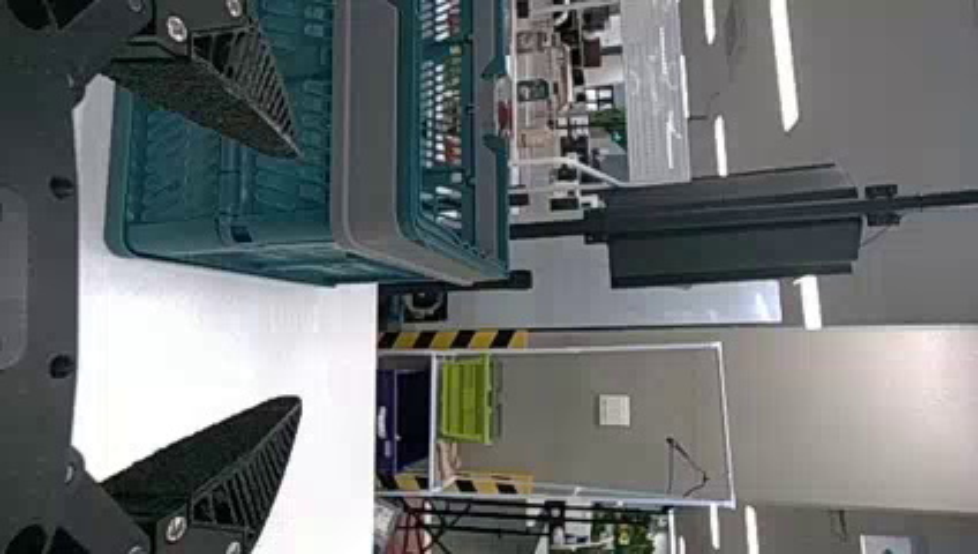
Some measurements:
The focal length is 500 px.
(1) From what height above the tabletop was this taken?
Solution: 0.373 m
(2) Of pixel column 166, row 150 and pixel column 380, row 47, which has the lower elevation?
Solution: pixel column 166, row 150
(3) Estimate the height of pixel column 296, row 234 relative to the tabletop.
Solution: 0.158 m
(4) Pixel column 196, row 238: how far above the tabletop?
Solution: 0.077 m
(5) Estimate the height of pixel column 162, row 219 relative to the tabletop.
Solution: 0.044 m
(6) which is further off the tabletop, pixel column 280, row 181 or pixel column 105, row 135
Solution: pixel column 280, row 181
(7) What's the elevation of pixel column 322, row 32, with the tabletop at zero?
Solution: 0.168 m
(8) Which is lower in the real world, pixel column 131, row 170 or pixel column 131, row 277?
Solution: pixel column 131, row 277
